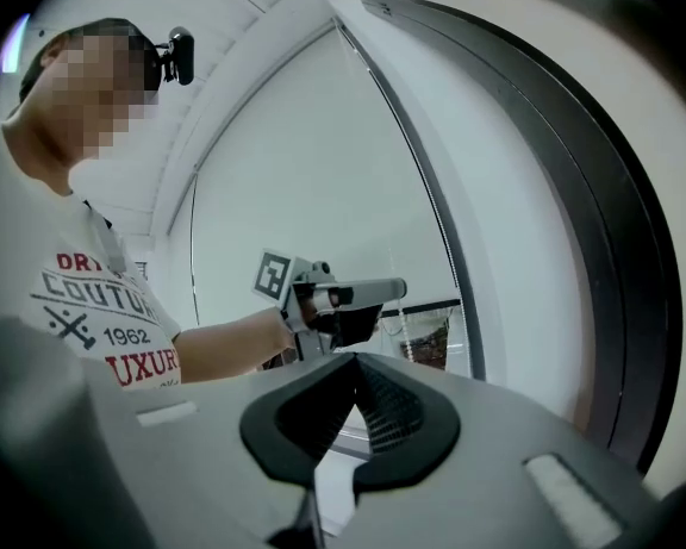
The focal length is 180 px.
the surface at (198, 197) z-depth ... 123.5 centimeters
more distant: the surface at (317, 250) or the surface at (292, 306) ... the surface at (317, 250)
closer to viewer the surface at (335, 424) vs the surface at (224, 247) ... the surface at (335, 424)
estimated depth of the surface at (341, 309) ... 20.1 centimeters
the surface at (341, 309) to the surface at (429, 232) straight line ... 28.7 centimeters
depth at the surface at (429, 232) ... 36.7 centimeters
